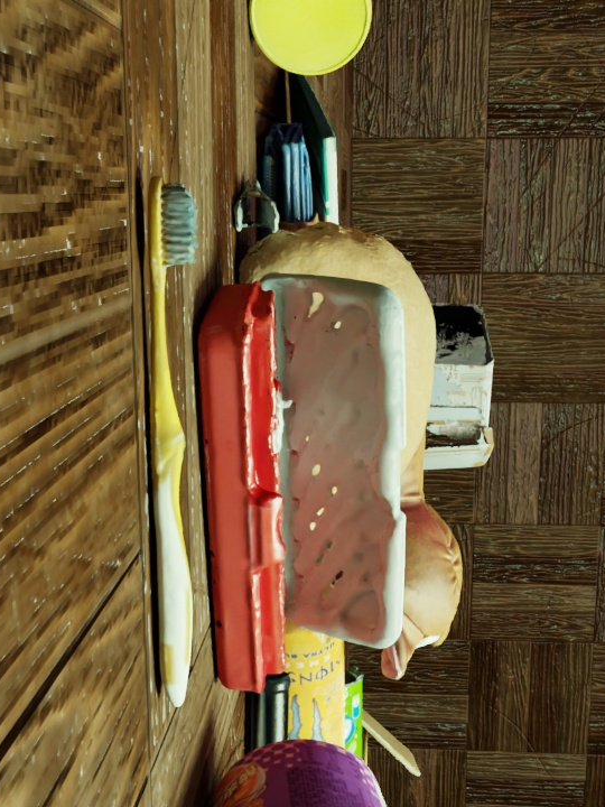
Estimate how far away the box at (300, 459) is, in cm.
50.6
